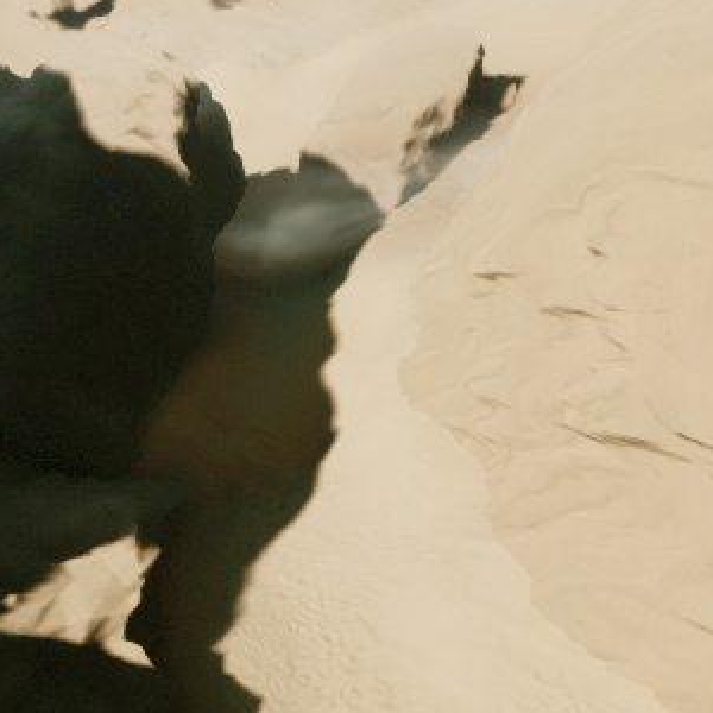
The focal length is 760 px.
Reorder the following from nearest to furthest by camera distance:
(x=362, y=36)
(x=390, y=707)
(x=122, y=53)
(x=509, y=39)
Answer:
(x=390, y=707)
(x=122, y=53)
(x=509, y=39)
(x=362, y=36)

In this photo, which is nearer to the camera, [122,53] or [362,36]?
[122,53]

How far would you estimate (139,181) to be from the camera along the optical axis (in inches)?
1146

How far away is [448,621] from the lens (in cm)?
1833

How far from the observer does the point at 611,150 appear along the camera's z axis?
15.7 m

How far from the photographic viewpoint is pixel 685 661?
15.5 metres

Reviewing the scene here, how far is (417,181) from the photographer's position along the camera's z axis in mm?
41131

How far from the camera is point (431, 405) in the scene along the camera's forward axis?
76.9 feet

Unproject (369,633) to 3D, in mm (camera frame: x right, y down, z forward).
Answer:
(319, 7323, 19317)

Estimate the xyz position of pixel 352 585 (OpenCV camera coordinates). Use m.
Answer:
(-0.14, 6.50, 20.79)

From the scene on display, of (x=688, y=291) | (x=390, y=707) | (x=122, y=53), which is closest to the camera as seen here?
(x=688, y=291)

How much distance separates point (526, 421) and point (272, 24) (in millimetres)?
50888

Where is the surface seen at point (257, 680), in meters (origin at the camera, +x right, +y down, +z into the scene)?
(-2.52, 8.32, 18.24)

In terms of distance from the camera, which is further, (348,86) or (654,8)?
(348,86)

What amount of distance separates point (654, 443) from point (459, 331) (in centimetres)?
746

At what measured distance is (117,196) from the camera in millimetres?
28584

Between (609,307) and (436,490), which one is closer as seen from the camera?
(609,307)

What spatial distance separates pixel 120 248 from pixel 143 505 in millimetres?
11407

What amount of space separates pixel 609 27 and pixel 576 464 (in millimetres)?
9662

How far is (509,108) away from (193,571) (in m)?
31.7

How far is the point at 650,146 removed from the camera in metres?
15.3

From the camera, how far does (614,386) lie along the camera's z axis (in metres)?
16.4

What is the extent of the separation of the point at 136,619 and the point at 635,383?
1288 cm
